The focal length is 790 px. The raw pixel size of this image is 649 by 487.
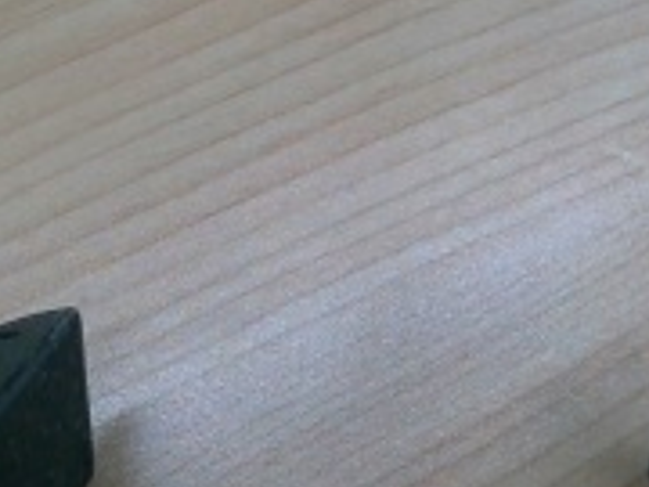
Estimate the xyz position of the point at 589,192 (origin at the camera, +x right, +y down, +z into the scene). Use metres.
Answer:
(0.050, -0.009, 0.151)

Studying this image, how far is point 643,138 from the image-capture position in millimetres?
159

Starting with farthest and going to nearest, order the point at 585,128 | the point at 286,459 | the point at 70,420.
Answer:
the point at 585,128
the point at 286,459
the point at 70,420

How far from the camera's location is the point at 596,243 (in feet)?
0.475

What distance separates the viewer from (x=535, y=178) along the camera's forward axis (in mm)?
151

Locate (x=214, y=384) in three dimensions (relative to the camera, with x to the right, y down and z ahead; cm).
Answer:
(-1.7, 2.2, 11.8)

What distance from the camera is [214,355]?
12.0cm

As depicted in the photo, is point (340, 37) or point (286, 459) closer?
point (286, 459)

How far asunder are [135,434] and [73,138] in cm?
5.8

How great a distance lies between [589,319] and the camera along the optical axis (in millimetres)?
136

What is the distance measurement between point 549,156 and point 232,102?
6.2cm

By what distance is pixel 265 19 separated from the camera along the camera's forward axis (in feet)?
0.547

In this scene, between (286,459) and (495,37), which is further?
(495,37)

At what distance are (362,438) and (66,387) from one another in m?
0.050

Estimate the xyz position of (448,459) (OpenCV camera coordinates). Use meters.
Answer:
(0.019, 0.033, 0.117)

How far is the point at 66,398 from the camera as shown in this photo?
0.082m

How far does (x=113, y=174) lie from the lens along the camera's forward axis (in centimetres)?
13.9

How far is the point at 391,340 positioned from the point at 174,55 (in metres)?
0.073

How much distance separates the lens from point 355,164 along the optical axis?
14.8cm

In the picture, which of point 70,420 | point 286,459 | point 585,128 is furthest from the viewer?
point 585,128

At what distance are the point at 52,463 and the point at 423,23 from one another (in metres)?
0.126
